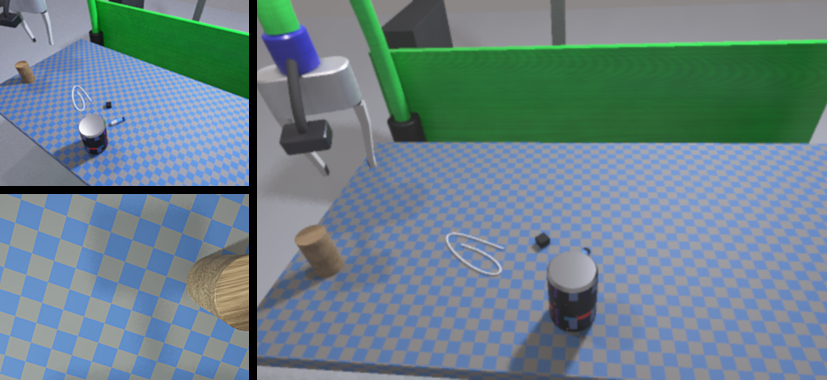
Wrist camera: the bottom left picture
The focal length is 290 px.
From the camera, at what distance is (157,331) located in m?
0.274

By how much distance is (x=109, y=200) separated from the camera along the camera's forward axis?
0.263 m

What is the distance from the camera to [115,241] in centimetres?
26.6

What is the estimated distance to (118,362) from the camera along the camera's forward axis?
0.277 m

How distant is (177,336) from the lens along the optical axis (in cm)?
27.4

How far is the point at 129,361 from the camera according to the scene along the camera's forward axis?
277 millimetres

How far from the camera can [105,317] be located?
0.273 metres
